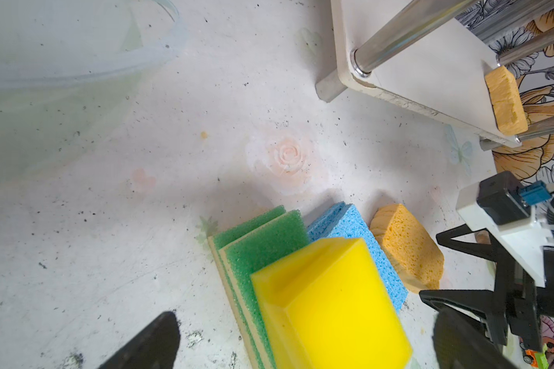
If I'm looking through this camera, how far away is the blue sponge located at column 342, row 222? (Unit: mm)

approx. 263 millimeters

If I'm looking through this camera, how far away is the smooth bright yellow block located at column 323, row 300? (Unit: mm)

approx. 149 millimeters

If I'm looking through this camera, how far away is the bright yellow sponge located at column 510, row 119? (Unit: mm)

approx. 465 millimeters

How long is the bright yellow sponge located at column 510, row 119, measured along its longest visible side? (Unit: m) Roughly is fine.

approx. 0.12 meters

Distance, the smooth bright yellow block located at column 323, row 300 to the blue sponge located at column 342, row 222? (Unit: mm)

approx. 120 millimeters

